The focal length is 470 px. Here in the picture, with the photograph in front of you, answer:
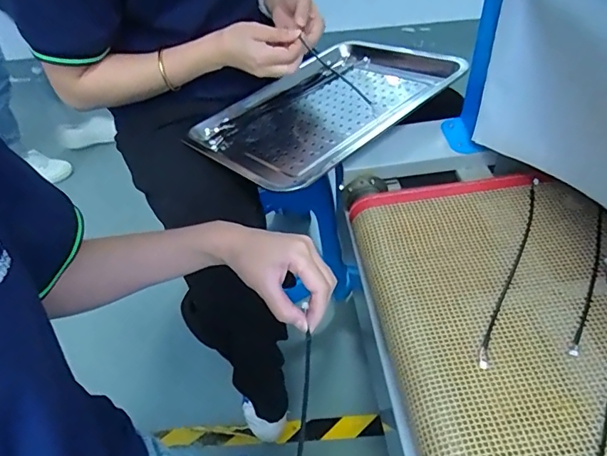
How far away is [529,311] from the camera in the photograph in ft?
1.57

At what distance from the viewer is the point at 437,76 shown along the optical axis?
2.393 feet

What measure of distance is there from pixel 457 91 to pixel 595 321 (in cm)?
52.9

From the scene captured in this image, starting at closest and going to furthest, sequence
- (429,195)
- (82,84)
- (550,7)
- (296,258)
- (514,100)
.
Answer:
(296,258) → (550,7) → (514,100) → (429,195) → (82,84)

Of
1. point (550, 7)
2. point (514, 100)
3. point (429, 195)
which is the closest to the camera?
point (550, 7)

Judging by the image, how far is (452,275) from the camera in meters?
0.52

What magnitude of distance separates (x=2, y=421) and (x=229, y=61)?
56.1 cm

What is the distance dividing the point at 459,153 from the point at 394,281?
9.03 inches

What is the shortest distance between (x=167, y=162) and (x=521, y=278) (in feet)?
1.73

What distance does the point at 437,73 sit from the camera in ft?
2.41

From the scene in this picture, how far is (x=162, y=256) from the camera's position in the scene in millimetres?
426

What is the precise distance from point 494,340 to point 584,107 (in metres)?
0.24

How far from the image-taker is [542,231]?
554 mm

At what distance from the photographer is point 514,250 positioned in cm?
53.3

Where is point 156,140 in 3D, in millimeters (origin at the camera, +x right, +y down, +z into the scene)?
(-239, -143, 761)

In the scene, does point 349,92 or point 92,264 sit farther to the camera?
point 349,92

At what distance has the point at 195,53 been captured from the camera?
27.09 inches

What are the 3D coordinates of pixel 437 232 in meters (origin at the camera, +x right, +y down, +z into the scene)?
(0.160, 0.006, 0.560)

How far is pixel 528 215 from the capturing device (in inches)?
22.40

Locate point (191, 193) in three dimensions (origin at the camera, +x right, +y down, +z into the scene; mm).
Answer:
(-168, -52, 702)

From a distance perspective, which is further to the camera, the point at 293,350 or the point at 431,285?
the point at 293,350

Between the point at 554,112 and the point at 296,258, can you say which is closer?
the point at 296,258

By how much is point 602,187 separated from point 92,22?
2.167 ft
